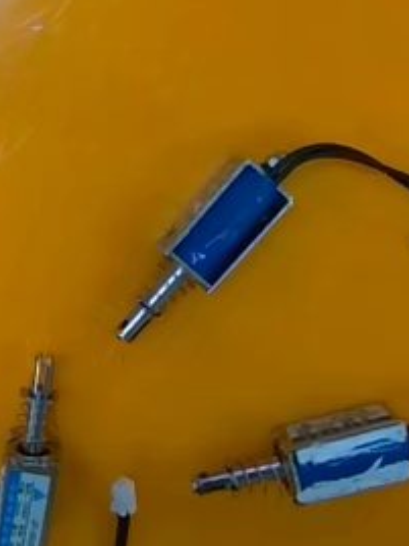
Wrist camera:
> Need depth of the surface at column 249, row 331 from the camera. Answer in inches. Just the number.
8.2
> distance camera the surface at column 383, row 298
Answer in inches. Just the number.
8.4
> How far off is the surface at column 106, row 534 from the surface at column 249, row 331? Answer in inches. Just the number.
2.6
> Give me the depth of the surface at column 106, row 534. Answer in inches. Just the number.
8.4
